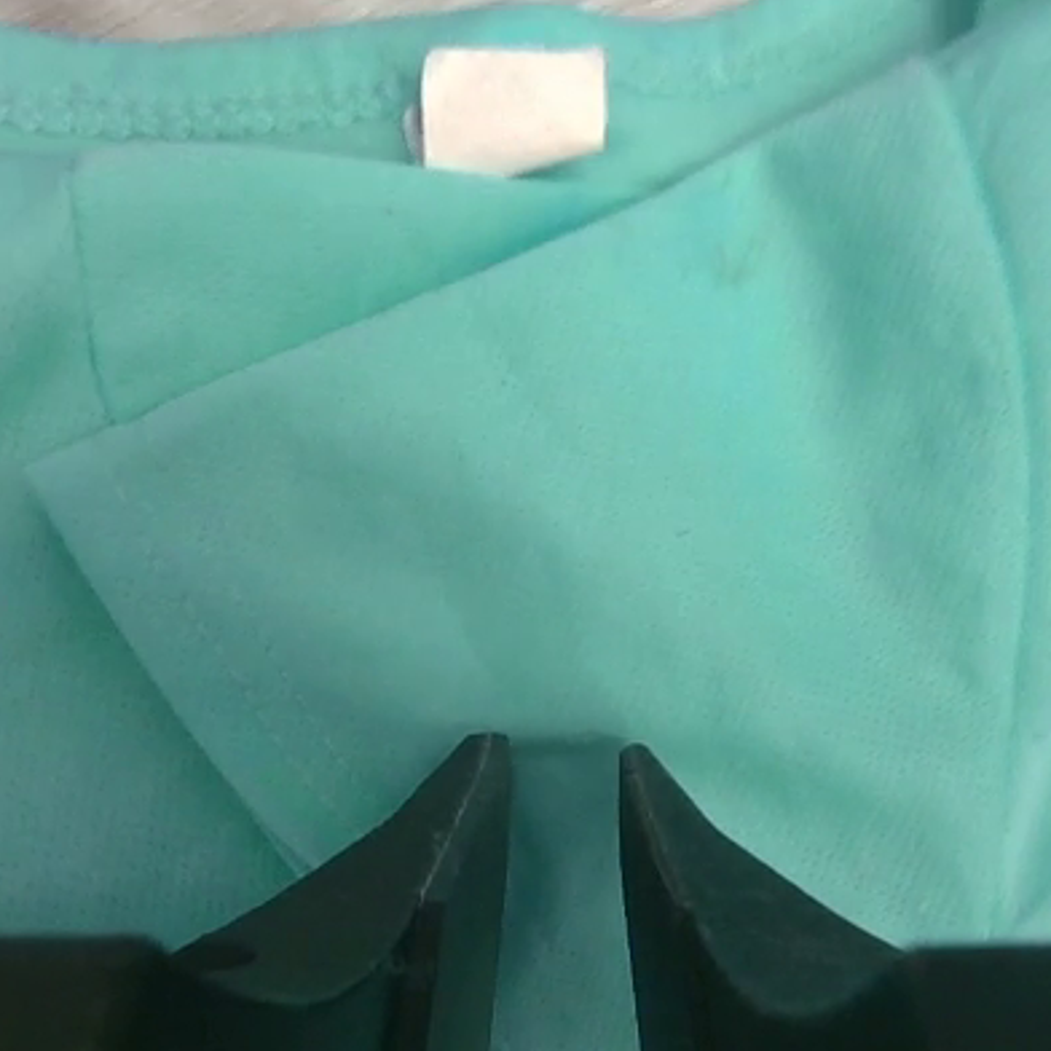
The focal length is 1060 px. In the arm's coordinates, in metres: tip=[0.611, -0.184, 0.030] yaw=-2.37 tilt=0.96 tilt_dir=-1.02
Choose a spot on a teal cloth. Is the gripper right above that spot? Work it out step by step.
Teal cloth: pixel (202, 459)
Where the gripper would land: (546, 761)
Gap right in the picture: about -0.048 m
Gap up in the picture: about 0.041 m
Picture right, in the arm's axes = (cos(yaw), sin(yaw)) = (cos(-2.37), sin(-2.37)) = (-0.717, -0.697)
Picture up, in the arm's axes = (-sin(yaw), cos(yaw)) = (0.697, -0.717)
Move = gap right * picture right + gap up * picture up = -0.048 * (-0.717, -0.697) + 0.041 * (0.697, -0.717) = (0.063, 0.004) m
Target = tip + move = (0.611, -0.184) + (0.063, 0.004) = (0.674, -0.180) m
Length of the move = sqrt(0.063^2 + 0.004^2) = 0.063 m
Lined up (within 0.02 m)? 0.063 >= 0.02, so no
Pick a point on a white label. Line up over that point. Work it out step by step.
White label: pixel (500, 111)
Where the gripper would land: (546, 761)
Gap right in the picture: about -0.008 m
Gap up in the picture: about 0.095 m
Picture right, in the arm's axes = (cos(yaw), sin(yaw)) = (cos(-2.37), sin(-2.37)) = (-0.717, -0.697)
Picture up, in the arm's axes = (-sin(yaw), cos(yaw)) = (0.697, -0.717)
Move = gap right * picture right + gap up * picture up = -0.008 * (-0.717, -0.697) + 0.095 * (0.697, -0.717) = (0.072, -0.063) m
Target = tip + move = (0.611, -0.184) + (0.072, -0.063) = (0.683, -0.247) m
Length of the move = sqrt(0.072^2 + (-0.063)^2) = 0.096 m
Lined up to begin with (within 0.02 m)? 0.096 >= 0.02, so no
